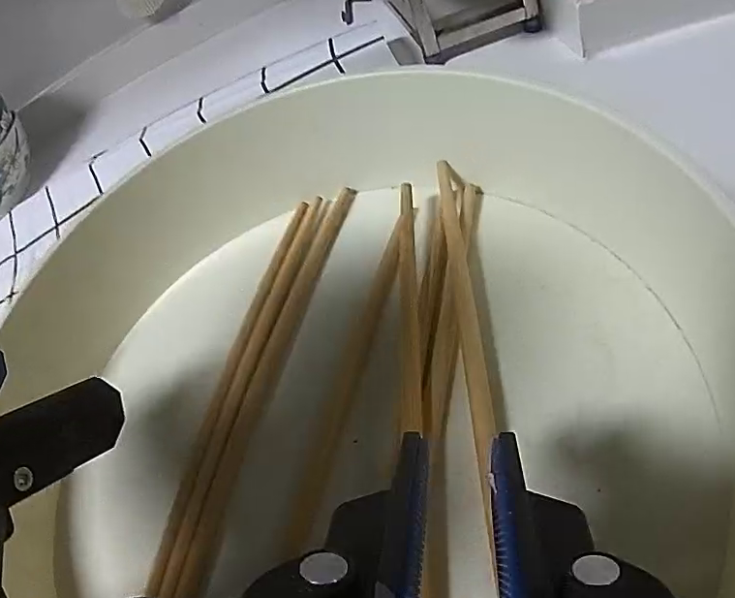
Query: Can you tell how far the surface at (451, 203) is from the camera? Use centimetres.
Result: 23.6 cm
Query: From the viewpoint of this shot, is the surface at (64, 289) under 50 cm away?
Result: yes
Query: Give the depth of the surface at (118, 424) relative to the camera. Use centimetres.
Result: 14.1 cm
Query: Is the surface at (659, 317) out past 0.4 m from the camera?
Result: no
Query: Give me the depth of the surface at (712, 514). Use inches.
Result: 5.6 in
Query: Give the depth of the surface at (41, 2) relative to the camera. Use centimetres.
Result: 44.5 cm
